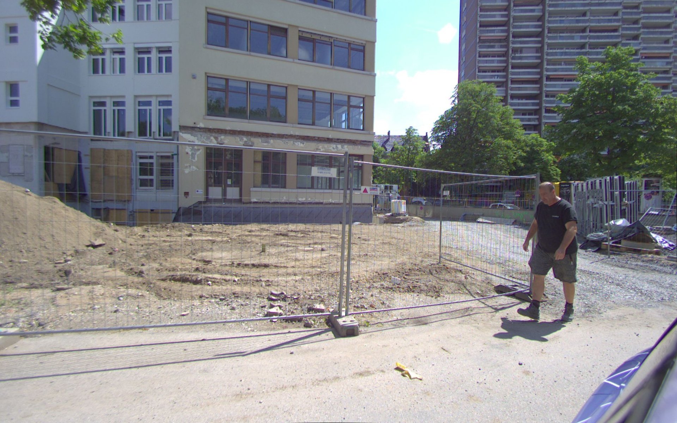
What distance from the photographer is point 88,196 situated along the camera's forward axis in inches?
1090

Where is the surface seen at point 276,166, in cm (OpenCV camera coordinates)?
(-459, -318, 2798)

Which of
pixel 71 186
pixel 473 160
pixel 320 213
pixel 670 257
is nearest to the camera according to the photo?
pixel 670 257

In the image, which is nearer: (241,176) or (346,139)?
(241,176)

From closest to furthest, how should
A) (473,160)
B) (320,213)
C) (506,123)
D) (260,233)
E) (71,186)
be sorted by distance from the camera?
(260,233)
(320,213)
(71,186)
(473,160)
(506,123)

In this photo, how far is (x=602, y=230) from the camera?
38.5 ft

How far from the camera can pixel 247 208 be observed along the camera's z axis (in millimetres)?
22654

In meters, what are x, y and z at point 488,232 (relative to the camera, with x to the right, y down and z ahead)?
(7.53, 1.19, 17.11)

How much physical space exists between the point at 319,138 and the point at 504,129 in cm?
2091

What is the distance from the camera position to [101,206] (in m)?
27.6

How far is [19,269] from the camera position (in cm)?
638

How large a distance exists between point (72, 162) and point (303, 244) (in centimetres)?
2559

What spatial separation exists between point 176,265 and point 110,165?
25.2 metres

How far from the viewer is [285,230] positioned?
48.4 feet

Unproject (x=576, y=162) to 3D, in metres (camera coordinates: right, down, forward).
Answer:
(35.66, -6.41, 51.45)

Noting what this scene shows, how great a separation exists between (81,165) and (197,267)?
27.3m

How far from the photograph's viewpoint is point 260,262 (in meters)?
7.56

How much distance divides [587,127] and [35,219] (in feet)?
86.9

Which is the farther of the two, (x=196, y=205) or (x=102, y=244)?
(x=196, y=205)

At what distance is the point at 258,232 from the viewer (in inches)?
542

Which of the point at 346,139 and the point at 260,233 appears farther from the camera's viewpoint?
the point at 346,139

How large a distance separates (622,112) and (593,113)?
1.81 meters

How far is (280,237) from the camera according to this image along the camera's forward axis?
12.8 meters
